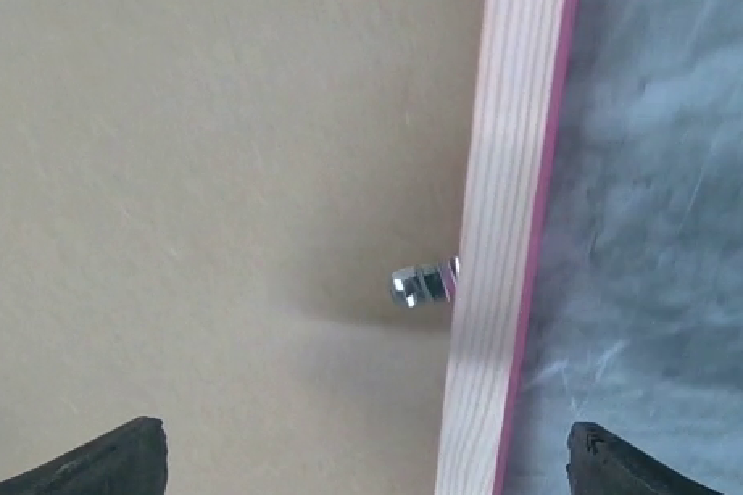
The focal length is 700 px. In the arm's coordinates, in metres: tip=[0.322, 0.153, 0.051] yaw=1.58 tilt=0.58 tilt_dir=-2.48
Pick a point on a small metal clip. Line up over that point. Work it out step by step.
Small metal clip: at (423, 284)
Spot straight below the gripper: (428, 357)
Gap right in the picture ≈ -0.001 m
Gap up in the picture ≈ 0.021 m
Picture right, in the arm's axes = (cos(yaw), sin(yaw)) = (cos(1.58), sin(1.58)) = (-0.009, 1.000)
Picture up, in the arm's axes = (-sin(yaw), cos(yaw)) = (-1.000, -0.009)
Move = gap right × picture right + gap up × picture up = -0.001 × (-0.009, 1.000) + 0.021 × (-1.000, -0.009) = (-0.021, -0.001) m
Goal = tip + move = (0.322, 0.153) + (-0.021, -0.001) = (0.301, 0.152) m
Distance to move = √((-0.021)² + (-0.001)²) = 0.021 m
Lined up to begin with (within 0.02 m)? 0.021 ≥ 0.02, so no
